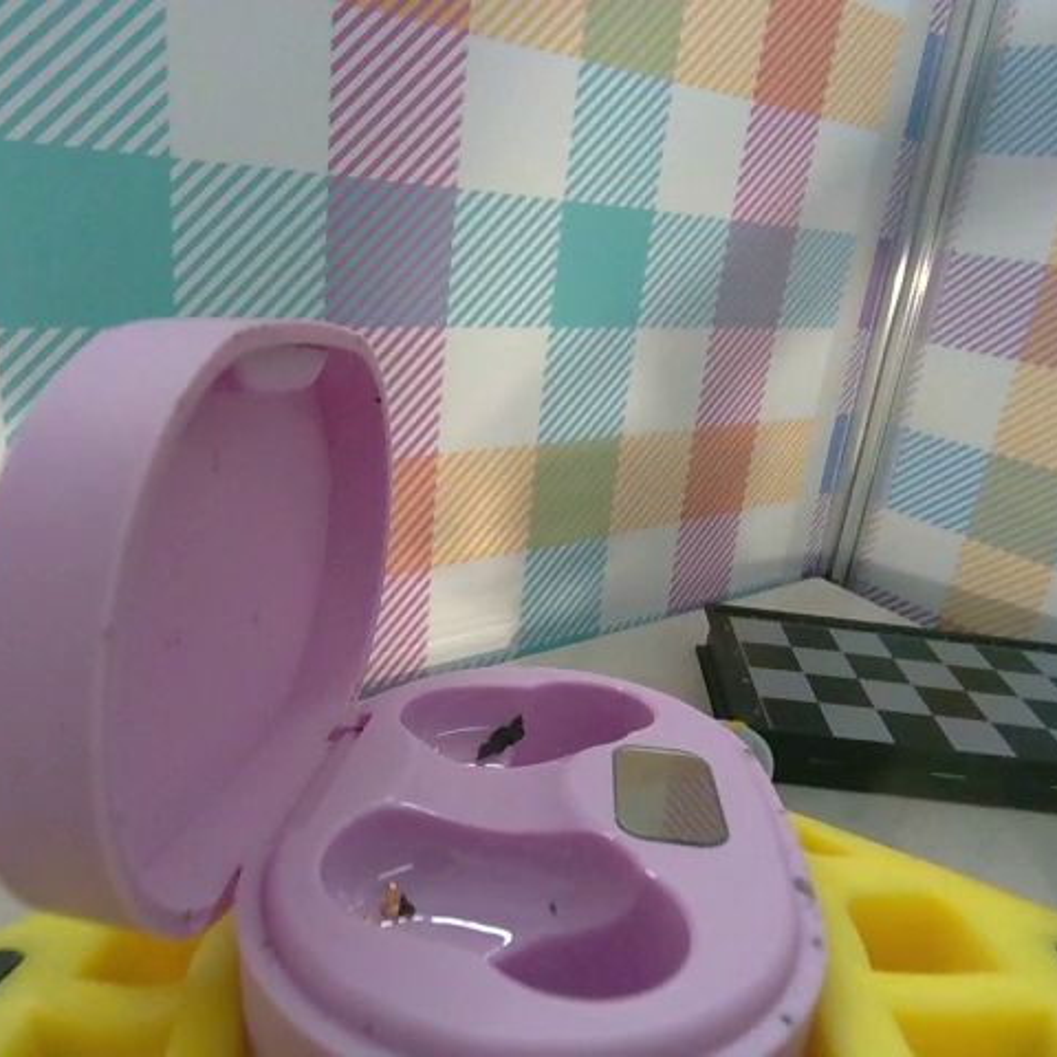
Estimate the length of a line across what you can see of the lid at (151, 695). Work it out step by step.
Actual size ≈ 3.8 cm
Edge pixels: (106, 921), (226, 321)
Apparent size = √((226 - 106)² + (921 - 321)²) = 612 px
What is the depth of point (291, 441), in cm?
8.1
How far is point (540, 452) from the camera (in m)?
0.666
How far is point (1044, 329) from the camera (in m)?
0.776
